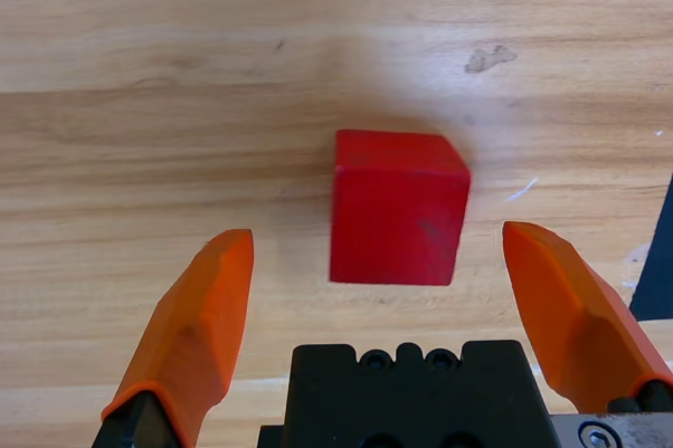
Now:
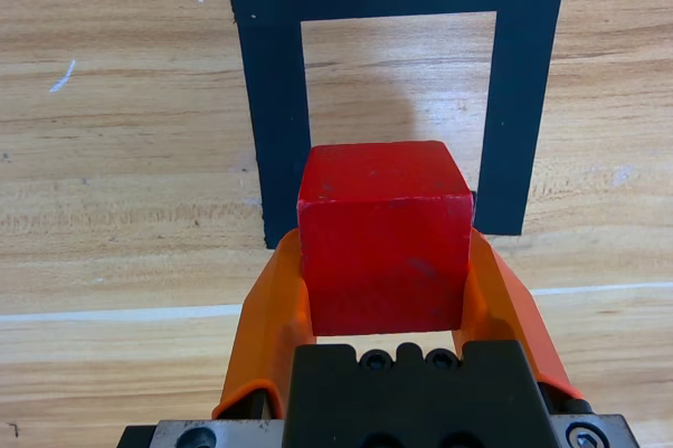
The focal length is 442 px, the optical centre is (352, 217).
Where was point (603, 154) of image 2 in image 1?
out of view
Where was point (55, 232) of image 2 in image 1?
[454, 308]
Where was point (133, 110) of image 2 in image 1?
[566, 214]
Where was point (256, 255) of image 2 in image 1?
hidden
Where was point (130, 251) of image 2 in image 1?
[509, 323]
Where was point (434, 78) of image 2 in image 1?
out of view
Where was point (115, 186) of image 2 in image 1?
hidden
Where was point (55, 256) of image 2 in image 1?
[444, 326]
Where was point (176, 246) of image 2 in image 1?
hidden
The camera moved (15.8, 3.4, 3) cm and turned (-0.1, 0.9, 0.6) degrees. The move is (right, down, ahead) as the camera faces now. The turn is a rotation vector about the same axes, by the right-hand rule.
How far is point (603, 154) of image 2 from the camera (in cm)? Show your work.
Same point in image 1: out of view, so can't triangulate
Estimated depth: about 16.2 cm
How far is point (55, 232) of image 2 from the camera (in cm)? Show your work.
Same point in image 1: (454, 308)
Lens distortion: small
With the camera's turn undone = (454, 308) rotated by (0.1, -0.9, -0.6) degrees = (448, 306)
Disparity in x = 448 - 55 = 393 px
Pixels from centre = 448 - 352 = 96 px
Depth = (focal length * move right - pixels from centre * move ahead) / disparity = (442 * 15.8 - 96 * 3) / 393 = (6983.6 - 288) / 393 = 6695.6 / 393 = 17.0 cm
